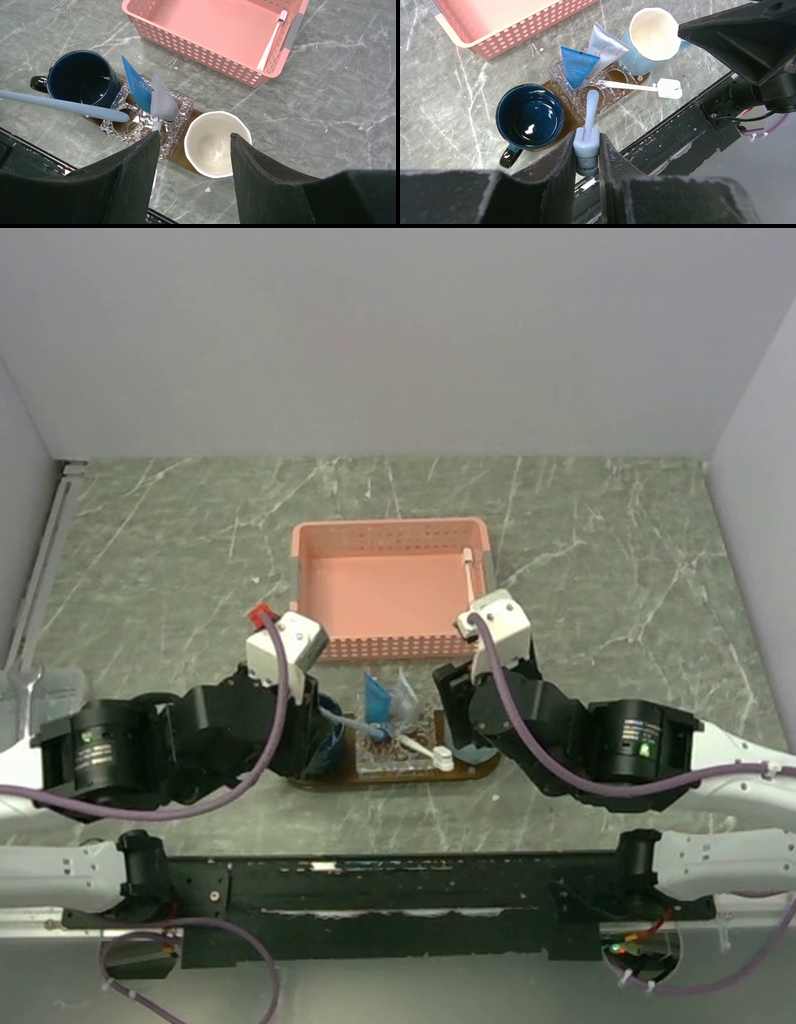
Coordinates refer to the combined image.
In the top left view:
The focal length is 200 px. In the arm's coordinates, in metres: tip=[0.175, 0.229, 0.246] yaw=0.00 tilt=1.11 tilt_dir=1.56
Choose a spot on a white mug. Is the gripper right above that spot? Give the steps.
White mug: pixel (215, 142)
Going straight down, the gripper lands at: (195, 146)
Error right in the picture ≈ 0.025 m
Error up in the picture ≈ 0.006 m
Picture right, in the arm's axes = (cos(yaw), sin(yaw)) = (cos(0.00), sin(0.00)) = (1.000, 0.000)
Picture up, in the arm's axes = (-sin(yaw), cos(yaw)) = (0.000, 1.000)
Move = error right × picture right + error up × picture up = 0.025 × (1.000, 0.000) + 0.006 × (0.000, 1.000) = (0.025, 0.006) m
Target = tip + move = (0.175, 0.229) + (0.025, 0.006) = (0.200, 0.235) m
Length of the move = √(0.025² + 0.006²) = 0.026 m
Lined up (within 0.02 m)? 0.026 ≥ 0.02, so no
